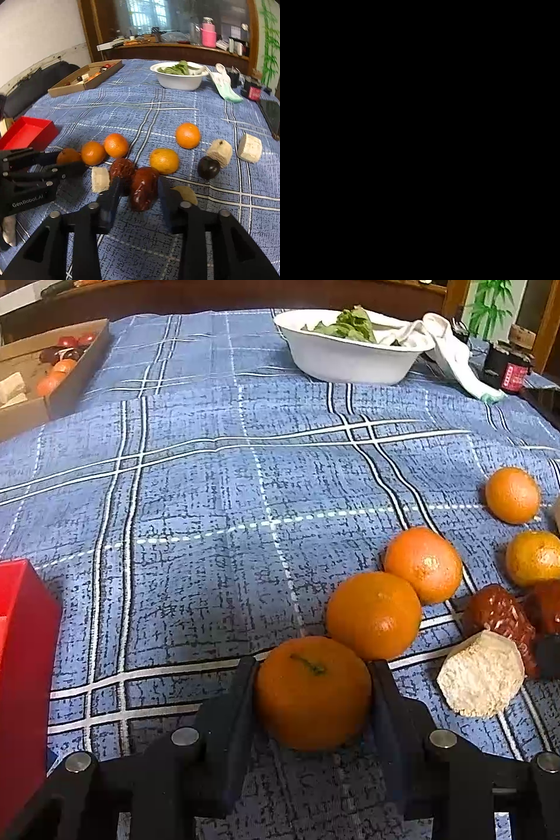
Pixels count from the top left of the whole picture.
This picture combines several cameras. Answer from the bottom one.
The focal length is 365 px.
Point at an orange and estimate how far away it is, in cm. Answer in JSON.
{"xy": [313, 693], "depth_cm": 9.5}
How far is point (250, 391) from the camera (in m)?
0.25
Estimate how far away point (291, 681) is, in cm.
9.7
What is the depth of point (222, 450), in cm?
20.8
